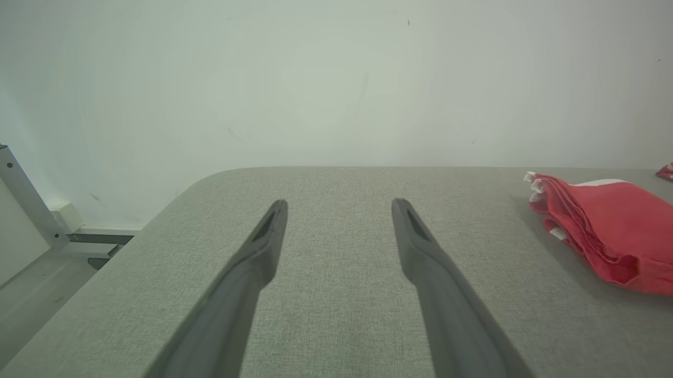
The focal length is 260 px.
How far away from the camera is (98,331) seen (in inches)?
8.27

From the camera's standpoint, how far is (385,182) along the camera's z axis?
0.406 meters

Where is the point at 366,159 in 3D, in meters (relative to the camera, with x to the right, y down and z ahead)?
(0.074, -0.101, 0.649)

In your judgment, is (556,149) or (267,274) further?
(556,149)

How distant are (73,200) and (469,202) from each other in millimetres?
1089

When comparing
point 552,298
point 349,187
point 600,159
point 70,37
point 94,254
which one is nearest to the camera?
point 552,298

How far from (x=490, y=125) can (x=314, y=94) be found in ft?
1.381

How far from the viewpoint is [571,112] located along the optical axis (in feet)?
1.881

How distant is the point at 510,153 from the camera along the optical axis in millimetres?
626

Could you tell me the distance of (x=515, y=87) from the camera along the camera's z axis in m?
0.555

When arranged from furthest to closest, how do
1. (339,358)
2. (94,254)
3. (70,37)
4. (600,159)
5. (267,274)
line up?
(94,254) > (600,159) > (70,37) > (339,358) > (267,274)

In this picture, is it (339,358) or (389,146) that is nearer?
(339,358)

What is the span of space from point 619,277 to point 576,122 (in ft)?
1.816

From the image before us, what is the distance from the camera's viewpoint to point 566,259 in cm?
25.2

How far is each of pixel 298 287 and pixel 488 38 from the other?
1.996 ft

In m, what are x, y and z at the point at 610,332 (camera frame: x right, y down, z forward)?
(0.220, 0.108, 0.191)

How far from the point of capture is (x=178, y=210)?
1.250 ft

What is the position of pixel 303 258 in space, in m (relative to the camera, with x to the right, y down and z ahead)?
(-0.036, 0.063, 0.269)

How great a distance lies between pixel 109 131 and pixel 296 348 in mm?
784

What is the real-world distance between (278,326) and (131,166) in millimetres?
739

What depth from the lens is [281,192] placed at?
39.3 centimetres

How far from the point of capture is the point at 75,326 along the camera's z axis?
214 millimetres

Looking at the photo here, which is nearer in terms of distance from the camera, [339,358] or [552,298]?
[339,358]
